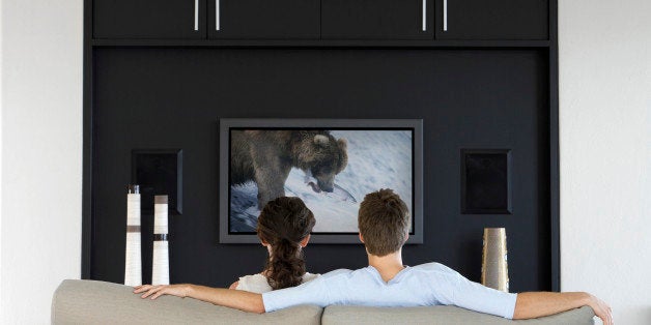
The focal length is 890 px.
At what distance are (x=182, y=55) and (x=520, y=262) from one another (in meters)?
2.40

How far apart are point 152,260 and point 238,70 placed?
1.25 meters

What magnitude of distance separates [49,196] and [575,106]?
10.5 ft

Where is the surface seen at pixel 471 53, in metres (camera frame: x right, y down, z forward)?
(0.89, -0.66, 5.39)

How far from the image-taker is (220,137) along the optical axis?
530 centimetres

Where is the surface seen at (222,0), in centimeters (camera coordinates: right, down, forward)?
(-62, -97, 532)

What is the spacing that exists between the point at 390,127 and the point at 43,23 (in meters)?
2.18

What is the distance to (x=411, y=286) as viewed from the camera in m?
2.25

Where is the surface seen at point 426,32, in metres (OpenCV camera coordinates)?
(0.61, -0.78, 5.31)

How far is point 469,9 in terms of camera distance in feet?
17.5

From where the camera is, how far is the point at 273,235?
3014 millimetres

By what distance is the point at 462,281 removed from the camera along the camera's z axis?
2209 mm

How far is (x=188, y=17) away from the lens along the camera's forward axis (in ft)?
17.5

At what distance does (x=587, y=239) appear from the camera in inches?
207

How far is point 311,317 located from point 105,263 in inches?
141

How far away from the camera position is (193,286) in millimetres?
2107

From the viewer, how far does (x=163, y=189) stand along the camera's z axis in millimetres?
5336

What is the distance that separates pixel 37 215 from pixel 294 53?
1.82 metres
